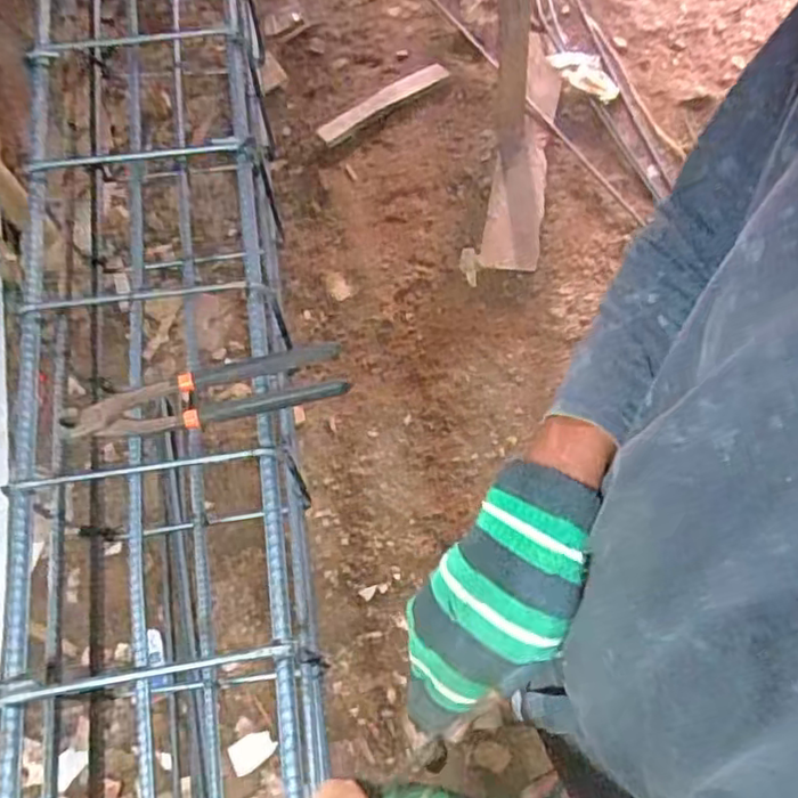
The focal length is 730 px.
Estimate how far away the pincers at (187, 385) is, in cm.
57.5
